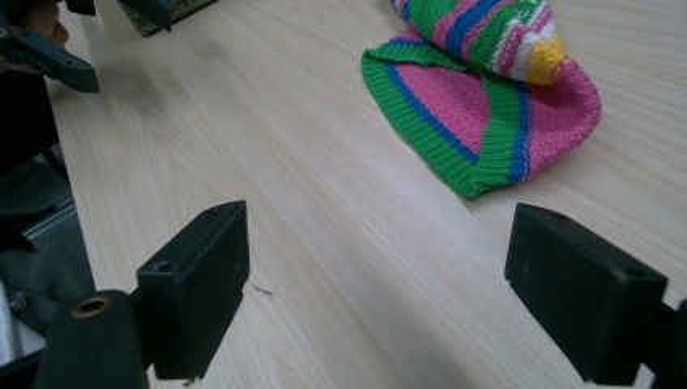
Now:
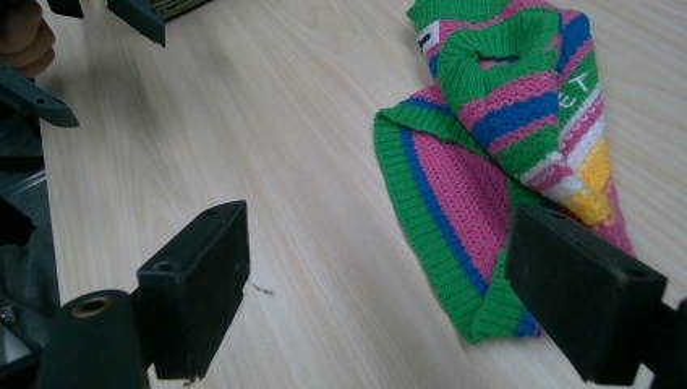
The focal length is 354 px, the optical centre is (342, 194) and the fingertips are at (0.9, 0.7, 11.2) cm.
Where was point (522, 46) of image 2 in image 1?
out of view
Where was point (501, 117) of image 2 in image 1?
[467, 17]
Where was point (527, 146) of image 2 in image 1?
[491, 27]
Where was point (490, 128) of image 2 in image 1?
[460, 29]
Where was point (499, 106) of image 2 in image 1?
[464, 10]
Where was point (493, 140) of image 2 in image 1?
[464, 37]
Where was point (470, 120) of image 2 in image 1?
[443, 33]
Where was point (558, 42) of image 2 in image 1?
out of view
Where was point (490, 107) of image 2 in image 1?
[458, 14]
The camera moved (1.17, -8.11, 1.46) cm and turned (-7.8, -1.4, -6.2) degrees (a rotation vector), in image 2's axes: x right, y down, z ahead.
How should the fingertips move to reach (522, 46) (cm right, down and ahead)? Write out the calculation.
Same point in image 1: out of view, so can't triangulate
Estimated depth ≈ 19.3 cm
Right of the camera ≈ 9.9 cm
Down from the camera ≈ -8.2 cm
Offset = (right, down, depth) − fingertips = (9.9, -8.2, 19.3) − (0.9, 0.7, 11.2) = (9.0, -8.9, 8.1) cm
Is that point where the fingertips would close? no
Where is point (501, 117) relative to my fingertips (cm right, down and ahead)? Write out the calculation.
Same point in image 1: (467, 17)
Lens distortion: small
With the camera's turn undone = (467, 17) rotated by (7.8, 1.4, 6.2) degrees = (510, -33)
Disparity in y = -33 − 117 = -150 px
Pixels from centre = -33 − 194 = -227 px
Depth = (focal length × move down − pixels from centre × move ahead) ÷ disparity = (354 × (-8.11) − (-227) × 1.46) ÷ (-150) = (-2870.94 − (-331.42)) ÷ (-150) = -2539.52 ÷ (-150) = 16.9 cm
Right of the camera = (x − centre x) × depth ÷ focal length = (501 − 342) × 16.9 ÷ 354 = 7.6 cm
Down from the camera = (y − centre y) × depth ÷ focal length = (117 − 194) × 16.9 ÷ 354 = -3.7 cm
Offset = (right, down, depth) − fingertips = (7.6, -3.7, 16.9) − (0.9, 0.7, 11.2) = (6.7, -4.4, 5.7) cm
Is that point where the fingertips would close? no
